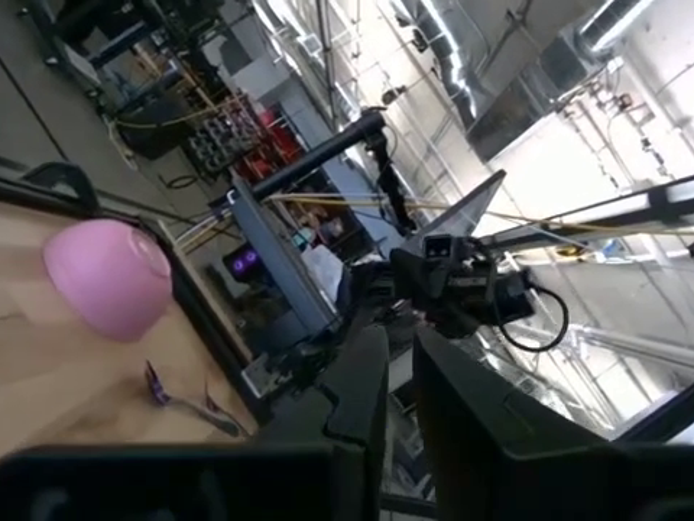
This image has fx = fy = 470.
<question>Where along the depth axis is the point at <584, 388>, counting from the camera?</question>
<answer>164 inches from the camera.</answer>
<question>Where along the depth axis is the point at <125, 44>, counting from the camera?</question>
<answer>141 inches from the camera.</answer>
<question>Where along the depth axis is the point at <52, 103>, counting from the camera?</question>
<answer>111 inches from the camera.</answer>
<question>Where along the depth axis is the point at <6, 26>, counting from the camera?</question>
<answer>114 inches from the camera.</answer>
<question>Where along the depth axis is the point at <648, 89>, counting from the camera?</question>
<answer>100 inches from the camera.</answer>
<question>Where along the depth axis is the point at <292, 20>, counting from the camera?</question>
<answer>184 inches from the camera.</answer>
